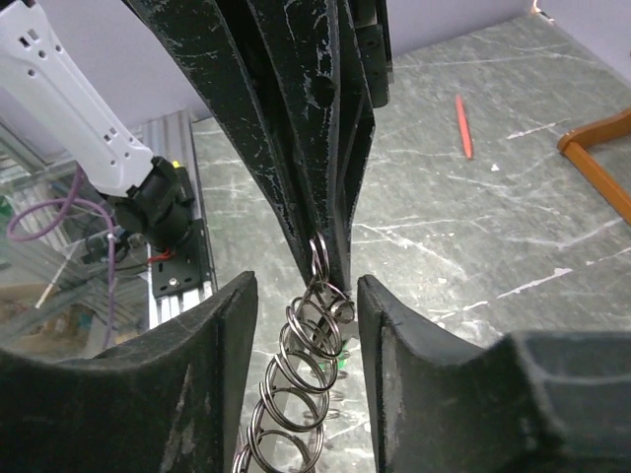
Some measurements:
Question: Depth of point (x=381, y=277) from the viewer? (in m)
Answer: 0.502m.

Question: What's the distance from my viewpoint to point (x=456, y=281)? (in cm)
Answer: 48.3cm.

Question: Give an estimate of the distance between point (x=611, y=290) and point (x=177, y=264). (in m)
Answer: 0.554m.

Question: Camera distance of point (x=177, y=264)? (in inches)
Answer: 21.7in.

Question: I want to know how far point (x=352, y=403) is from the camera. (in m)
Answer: 0.425m.

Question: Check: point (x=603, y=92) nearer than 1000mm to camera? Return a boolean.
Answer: True

